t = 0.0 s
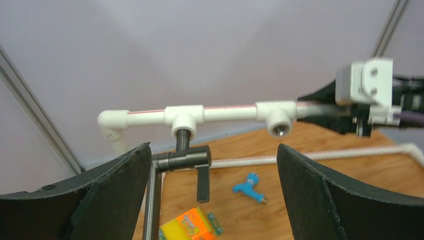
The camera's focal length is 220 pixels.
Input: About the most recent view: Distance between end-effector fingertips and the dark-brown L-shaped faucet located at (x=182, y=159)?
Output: about 13.1cm
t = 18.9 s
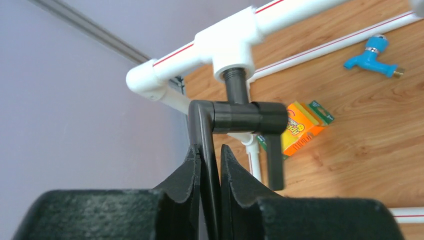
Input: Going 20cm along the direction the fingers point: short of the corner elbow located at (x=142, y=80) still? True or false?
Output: false
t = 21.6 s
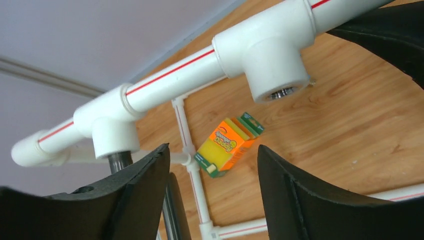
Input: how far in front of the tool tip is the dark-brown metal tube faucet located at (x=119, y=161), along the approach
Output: about 0.9cm
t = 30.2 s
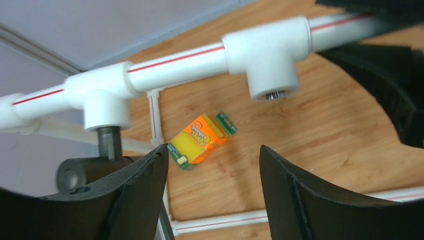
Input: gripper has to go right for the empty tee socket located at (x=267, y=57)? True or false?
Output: true
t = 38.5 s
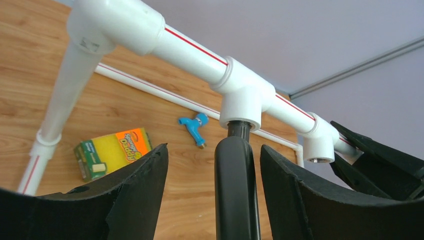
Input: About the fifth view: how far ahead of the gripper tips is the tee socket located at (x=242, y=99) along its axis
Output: about 5.2cm
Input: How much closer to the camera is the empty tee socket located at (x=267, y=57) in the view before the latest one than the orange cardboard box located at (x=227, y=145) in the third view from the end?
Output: 32.4cm
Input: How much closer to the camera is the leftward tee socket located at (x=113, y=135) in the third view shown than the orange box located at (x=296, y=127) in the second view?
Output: 28.2cm
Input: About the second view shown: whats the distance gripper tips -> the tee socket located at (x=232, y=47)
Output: about 9.6cm
